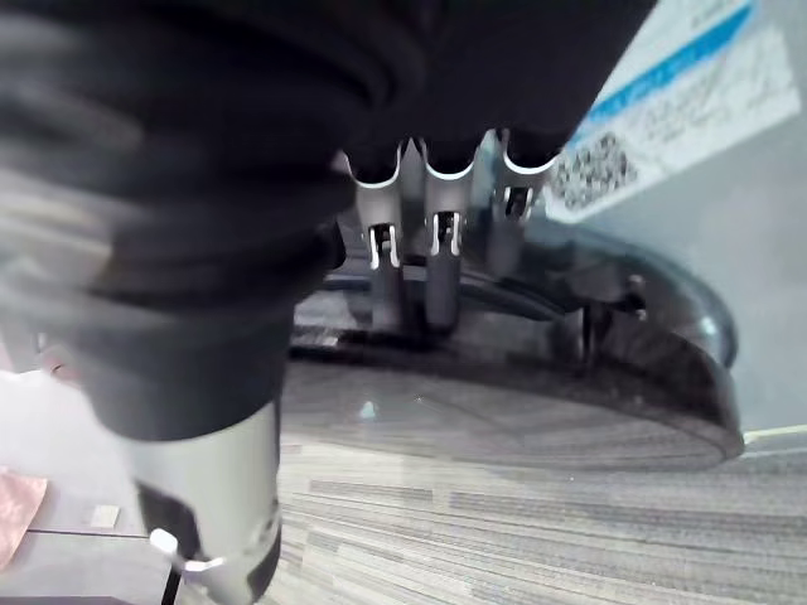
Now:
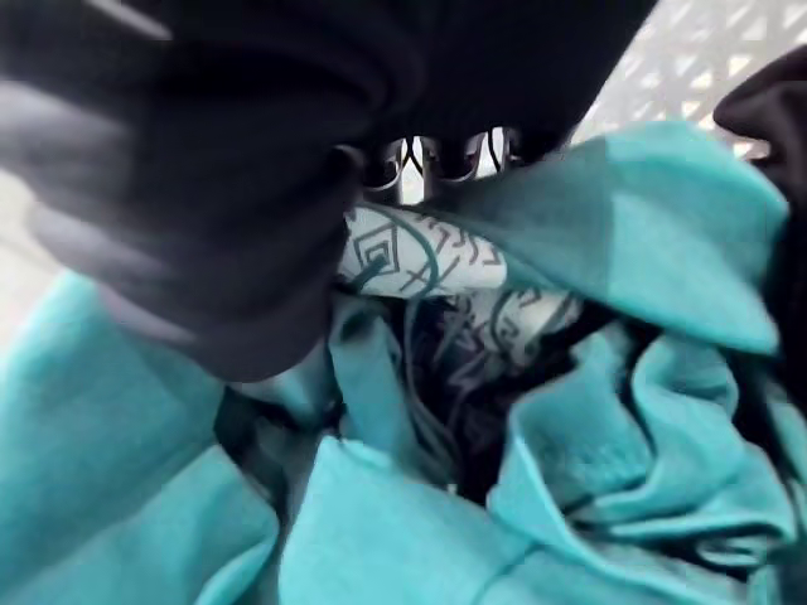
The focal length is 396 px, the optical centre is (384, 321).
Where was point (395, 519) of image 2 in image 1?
out of view
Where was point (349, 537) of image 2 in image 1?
out of view
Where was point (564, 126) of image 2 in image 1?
on the gripper
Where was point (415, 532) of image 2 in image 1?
out of view
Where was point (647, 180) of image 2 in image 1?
out of view
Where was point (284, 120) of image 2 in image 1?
on the gripper
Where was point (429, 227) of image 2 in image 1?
moved
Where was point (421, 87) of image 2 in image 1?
on the gripper
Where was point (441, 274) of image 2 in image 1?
out of view
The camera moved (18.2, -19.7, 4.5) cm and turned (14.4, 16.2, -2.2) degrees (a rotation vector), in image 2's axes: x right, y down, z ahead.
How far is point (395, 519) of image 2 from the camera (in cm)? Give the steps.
Same point in image 1: out of view, so can't triangulate
Depth by eye ≈ 7.1 cm
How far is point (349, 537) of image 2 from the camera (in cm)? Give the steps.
Same point in image 1: out of view, so can't triangulate
Depth by eye ≈ 7.1 cm
